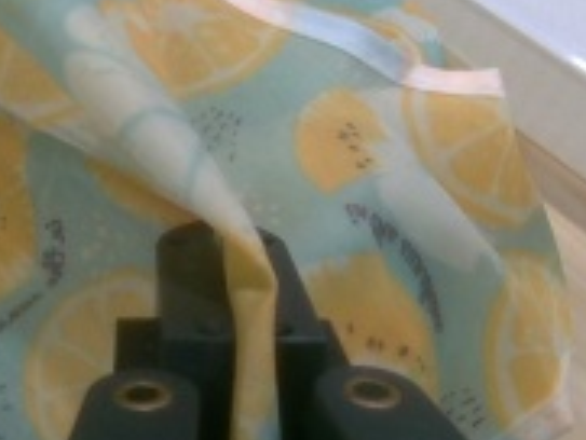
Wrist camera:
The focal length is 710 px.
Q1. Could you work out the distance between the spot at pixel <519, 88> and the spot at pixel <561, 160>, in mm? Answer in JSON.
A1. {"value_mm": 27}

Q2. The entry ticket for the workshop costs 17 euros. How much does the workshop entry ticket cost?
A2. 17 euros

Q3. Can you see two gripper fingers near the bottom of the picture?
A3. Yes, two fingers

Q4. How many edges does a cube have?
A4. Twelve edges

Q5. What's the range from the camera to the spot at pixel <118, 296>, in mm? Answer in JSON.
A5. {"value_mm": 123}

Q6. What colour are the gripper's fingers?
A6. Black

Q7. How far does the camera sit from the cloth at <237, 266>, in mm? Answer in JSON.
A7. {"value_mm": 90}

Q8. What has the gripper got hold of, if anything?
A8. It is holding a fold of thin fabric printed with fruit.

